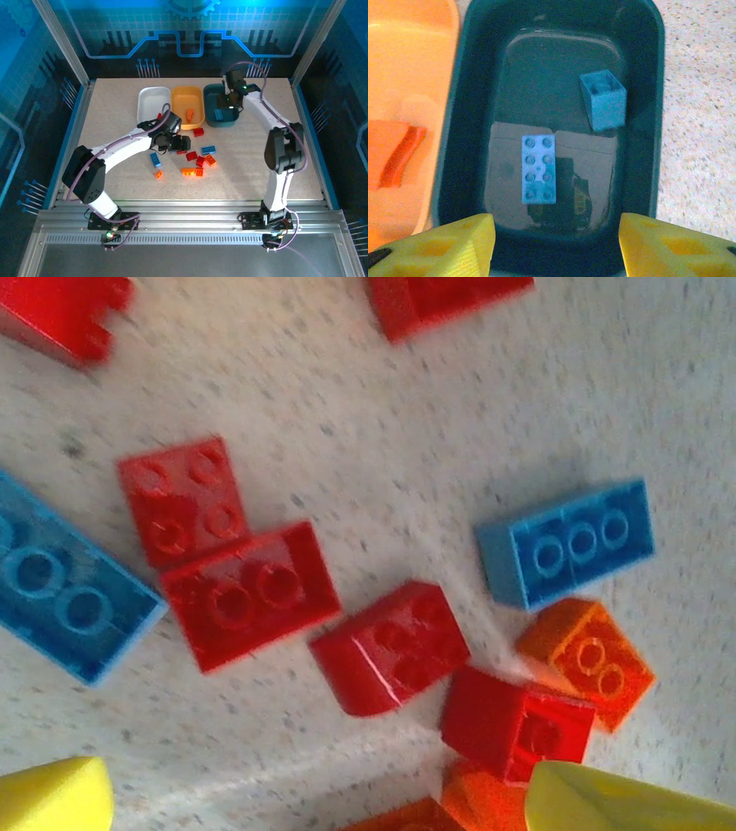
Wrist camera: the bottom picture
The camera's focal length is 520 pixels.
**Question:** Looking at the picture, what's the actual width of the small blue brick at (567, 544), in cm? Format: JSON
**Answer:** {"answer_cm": 3}

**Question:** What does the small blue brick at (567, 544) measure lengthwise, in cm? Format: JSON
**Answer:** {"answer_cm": 7}

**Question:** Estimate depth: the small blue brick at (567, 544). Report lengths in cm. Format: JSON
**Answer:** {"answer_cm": 19}

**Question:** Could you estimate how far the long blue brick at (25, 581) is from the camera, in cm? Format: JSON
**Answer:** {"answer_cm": 14}

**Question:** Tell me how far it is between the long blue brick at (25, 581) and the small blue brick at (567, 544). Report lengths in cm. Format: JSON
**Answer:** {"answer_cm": 18}

